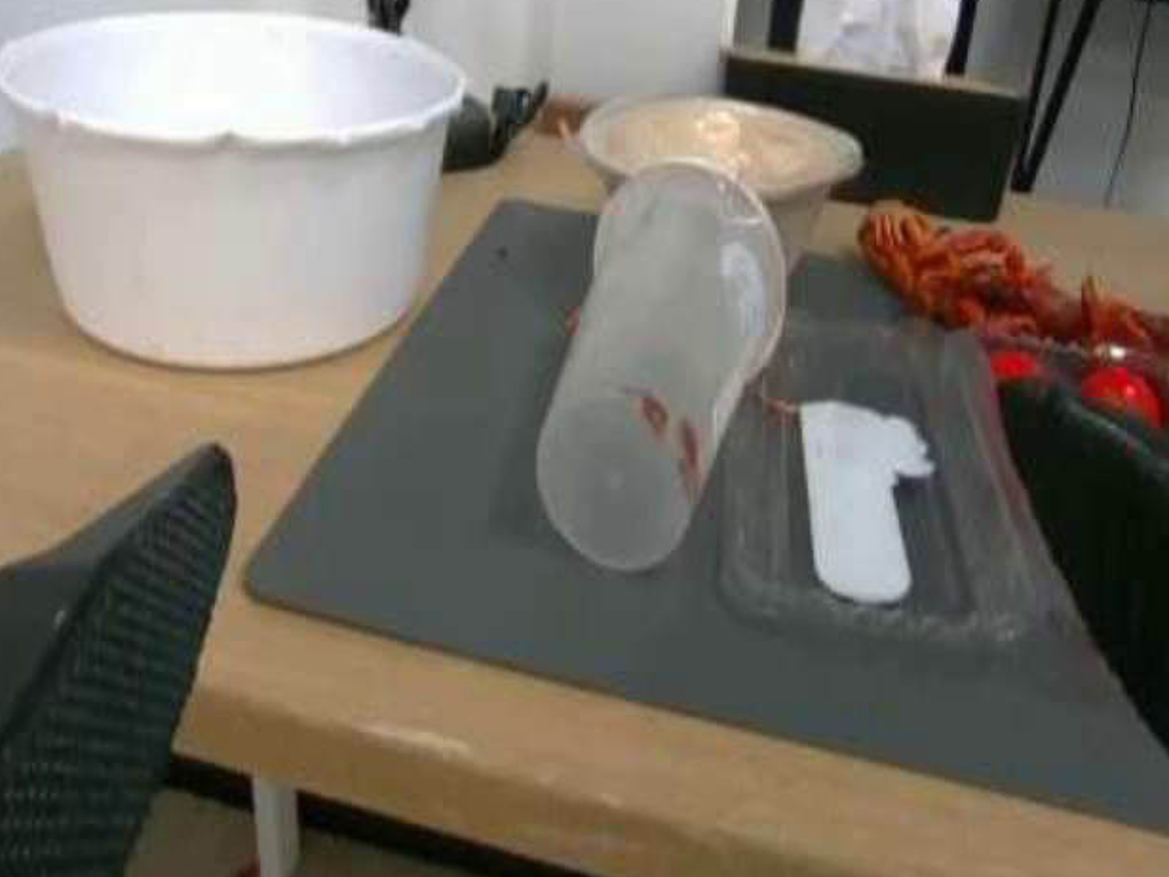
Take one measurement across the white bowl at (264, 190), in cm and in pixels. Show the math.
Actual size ≈ 18.2 cm
Edge pixels: (33, 190), (434, 190)
Size in pixels = 434 − 33 = 401 px
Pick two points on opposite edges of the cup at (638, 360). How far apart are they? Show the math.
Actual size ≈ 6.7 cm
Edge pixels: (573, 342), (742, 389)
Size in pixels = √((742 − 573)² + (389 − 342)²) = 175 px
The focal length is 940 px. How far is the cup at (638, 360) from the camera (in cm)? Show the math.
Depth = focal length × actual size / size in pixels = 940 × 6.7 / 175 = 36.0 cm
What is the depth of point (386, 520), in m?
0.353
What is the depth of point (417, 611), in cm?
31.3
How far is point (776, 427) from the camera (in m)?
0.429
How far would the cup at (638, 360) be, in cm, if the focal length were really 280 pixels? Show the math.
Depth = focal length × actual size / size in pixels = 280 × 6.7 / 175 = 10.7 cm
